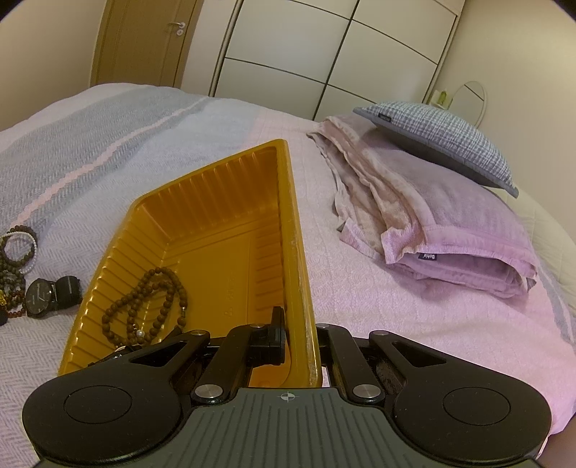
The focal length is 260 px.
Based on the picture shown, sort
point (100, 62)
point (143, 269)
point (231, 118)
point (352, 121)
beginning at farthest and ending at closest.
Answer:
point (100, 62), point (231, 118), point (352, 121), point (143, 269)

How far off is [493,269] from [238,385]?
24.14 inches

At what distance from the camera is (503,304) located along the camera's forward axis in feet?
1.41

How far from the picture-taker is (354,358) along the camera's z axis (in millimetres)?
73

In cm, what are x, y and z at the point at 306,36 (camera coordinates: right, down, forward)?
(15.5, -165.1, 160.2)

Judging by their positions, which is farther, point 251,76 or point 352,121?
point 251,76

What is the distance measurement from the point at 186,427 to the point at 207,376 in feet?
0.07

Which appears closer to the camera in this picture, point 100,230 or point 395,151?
point 100,230

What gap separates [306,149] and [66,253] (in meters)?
0.72

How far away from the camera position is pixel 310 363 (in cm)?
9.2

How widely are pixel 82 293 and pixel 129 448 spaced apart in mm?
263

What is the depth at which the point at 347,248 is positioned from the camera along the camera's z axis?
416 millimetres

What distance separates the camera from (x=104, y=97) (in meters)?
0.72

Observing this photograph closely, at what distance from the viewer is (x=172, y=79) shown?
66.87 inches

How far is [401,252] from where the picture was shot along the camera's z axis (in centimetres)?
37.8

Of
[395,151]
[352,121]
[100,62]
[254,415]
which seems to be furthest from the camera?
[100,62]

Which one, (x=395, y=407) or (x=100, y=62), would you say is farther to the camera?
(x=100, y=62)

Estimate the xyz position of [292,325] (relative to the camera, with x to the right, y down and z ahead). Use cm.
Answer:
(0.2, 3.1, 10.6)

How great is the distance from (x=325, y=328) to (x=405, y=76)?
8.079ft

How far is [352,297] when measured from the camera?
336mm

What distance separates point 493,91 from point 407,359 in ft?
6.90

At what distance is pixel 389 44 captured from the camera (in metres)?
1.61

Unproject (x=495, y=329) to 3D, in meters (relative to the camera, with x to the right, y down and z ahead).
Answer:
(0.384, 0.146, 0.371)
